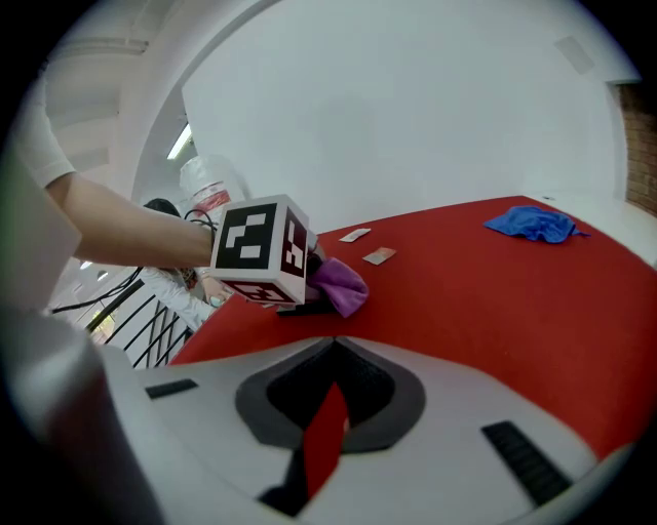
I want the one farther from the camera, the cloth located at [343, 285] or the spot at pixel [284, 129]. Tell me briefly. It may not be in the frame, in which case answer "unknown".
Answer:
The spot at pixel [284, 129] is further away.
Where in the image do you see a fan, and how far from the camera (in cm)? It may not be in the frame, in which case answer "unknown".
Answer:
unknown
